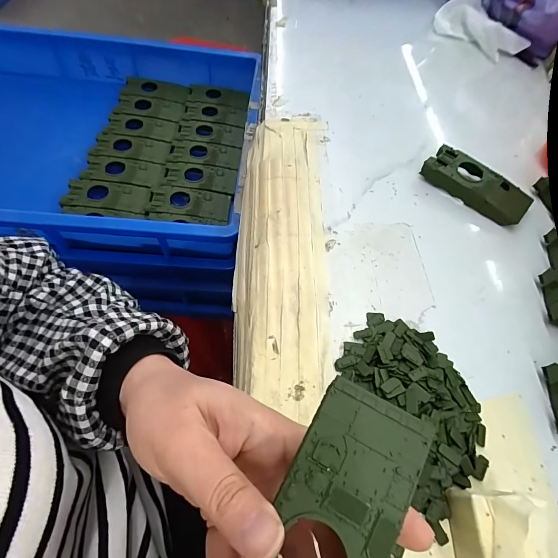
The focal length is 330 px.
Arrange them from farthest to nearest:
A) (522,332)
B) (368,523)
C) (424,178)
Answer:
(424,178), (522,332), (368,523)

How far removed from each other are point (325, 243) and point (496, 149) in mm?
506

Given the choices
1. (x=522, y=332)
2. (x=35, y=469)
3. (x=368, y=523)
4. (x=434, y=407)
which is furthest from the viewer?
(x=522, y=332)

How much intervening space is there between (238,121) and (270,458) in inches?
19.65

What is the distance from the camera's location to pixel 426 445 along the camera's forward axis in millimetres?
135

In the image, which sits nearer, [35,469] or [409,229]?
[35,469]

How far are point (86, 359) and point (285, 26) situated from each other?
0.546 m

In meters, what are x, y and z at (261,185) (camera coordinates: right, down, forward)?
(-0.017, -0.093, 0.333)

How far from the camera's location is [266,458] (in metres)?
0.152

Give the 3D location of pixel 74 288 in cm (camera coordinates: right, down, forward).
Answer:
(-16.2, 0.8, 26.4)

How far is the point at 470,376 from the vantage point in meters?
0.247

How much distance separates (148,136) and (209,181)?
0.426 ft

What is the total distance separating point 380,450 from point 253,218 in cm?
23.1

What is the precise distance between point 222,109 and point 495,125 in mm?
477

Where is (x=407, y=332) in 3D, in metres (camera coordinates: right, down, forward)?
(0.098, 0.041, 0.255)

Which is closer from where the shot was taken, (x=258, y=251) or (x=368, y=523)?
(x=368, y=523)

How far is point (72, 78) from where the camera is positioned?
22.00 inches

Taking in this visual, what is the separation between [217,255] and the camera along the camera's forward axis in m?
0.408

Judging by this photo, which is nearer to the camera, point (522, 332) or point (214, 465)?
point (214, 465)

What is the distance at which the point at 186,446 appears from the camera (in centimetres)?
14.0

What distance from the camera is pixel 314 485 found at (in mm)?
132

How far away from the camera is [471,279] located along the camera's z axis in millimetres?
293

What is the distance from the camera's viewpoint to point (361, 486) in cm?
13.1
